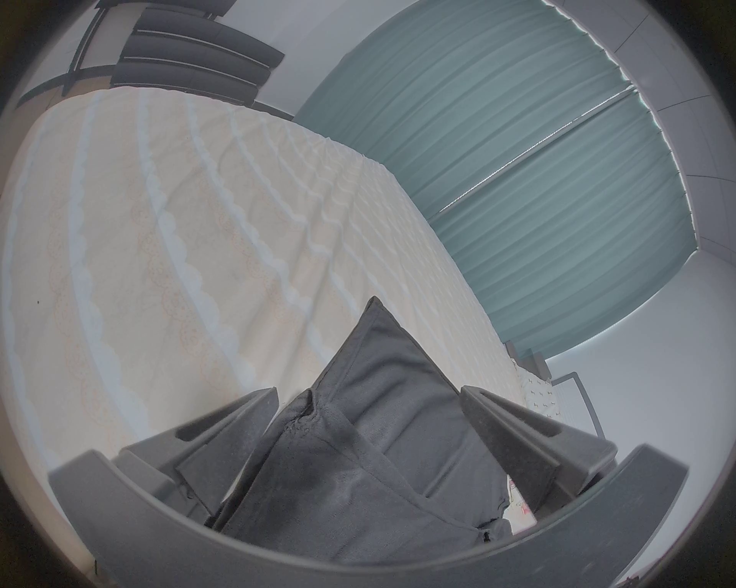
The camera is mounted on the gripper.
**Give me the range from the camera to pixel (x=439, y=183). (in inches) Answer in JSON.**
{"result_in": 52.6}

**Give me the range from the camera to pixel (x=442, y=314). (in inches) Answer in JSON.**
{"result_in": 19.2}

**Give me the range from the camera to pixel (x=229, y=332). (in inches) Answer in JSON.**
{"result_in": 5.0}

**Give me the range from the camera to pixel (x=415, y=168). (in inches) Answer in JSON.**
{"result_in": 53.9}

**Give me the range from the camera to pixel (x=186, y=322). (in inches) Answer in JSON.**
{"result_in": 4.1}

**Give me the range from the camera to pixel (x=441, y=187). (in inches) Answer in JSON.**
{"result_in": 52.9}

